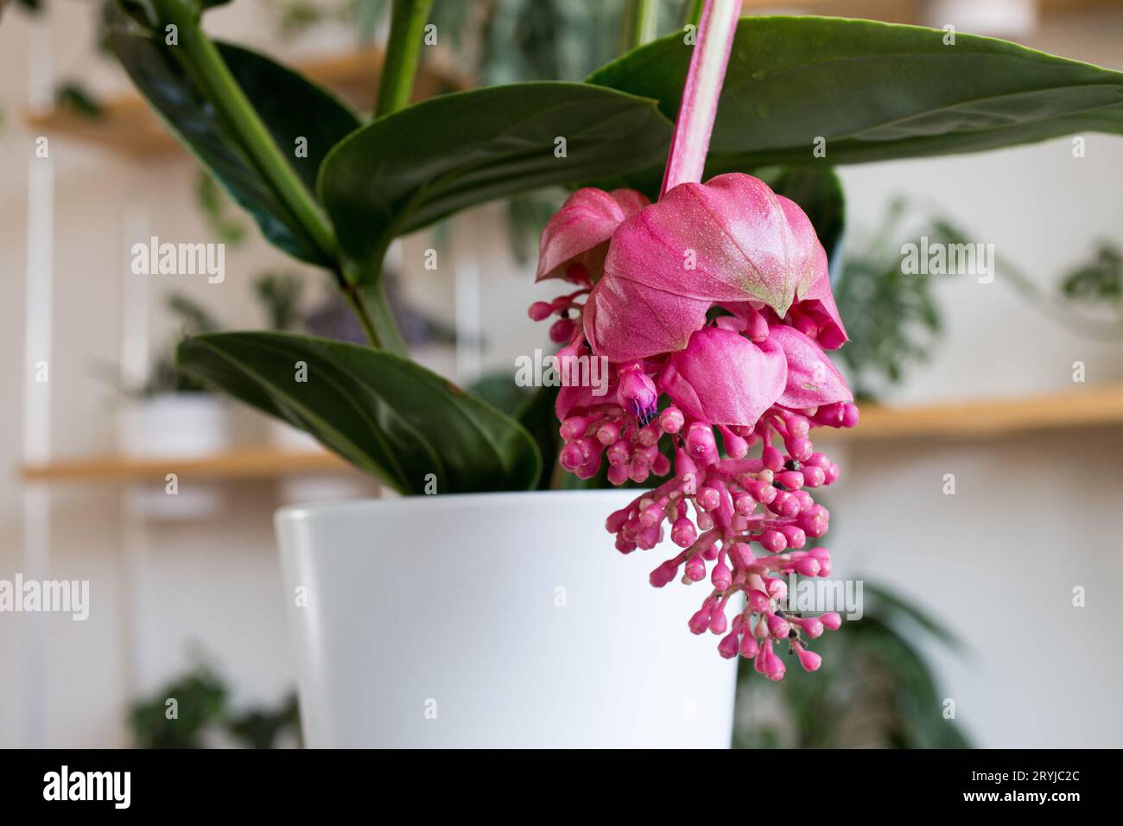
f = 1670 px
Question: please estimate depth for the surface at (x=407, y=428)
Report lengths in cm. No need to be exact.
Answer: 67 cm

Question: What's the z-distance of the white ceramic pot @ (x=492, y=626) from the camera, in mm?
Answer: 599 mm

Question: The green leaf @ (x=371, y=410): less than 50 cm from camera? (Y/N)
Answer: N

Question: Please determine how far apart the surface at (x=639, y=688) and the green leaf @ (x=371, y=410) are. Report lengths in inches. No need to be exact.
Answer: 6 in

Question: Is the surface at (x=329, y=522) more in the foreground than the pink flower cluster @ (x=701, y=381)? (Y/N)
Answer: N

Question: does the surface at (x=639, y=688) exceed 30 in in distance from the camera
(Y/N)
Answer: N

